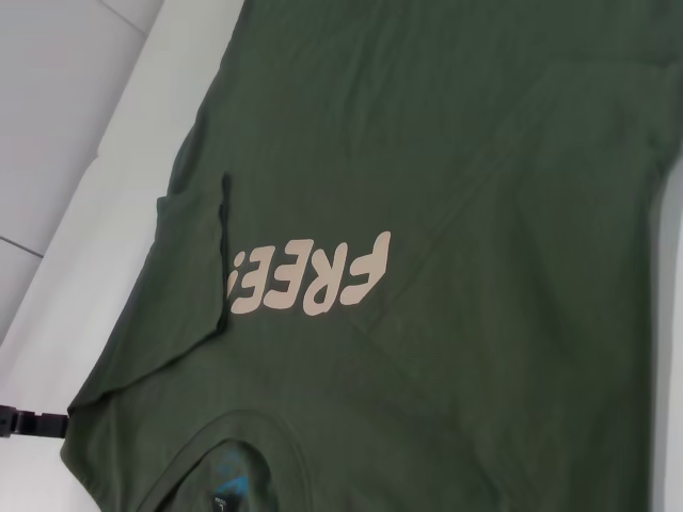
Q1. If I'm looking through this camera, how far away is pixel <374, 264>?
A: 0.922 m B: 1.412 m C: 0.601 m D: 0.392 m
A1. D

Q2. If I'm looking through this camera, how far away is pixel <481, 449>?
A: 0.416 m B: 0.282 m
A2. B

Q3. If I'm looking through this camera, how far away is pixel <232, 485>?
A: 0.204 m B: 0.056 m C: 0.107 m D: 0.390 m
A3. D

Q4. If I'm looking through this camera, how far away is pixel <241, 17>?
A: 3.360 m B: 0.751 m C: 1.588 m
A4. B

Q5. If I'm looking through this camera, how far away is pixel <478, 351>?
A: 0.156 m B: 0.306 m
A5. B

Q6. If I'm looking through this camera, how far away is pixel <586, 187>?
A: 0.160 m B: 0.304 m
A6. B

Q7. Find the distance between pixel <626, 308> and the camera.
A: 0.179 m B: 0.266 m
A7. B

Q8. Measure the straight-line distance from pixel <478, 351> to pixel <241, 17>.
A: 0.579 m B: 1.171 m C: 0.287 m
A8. A

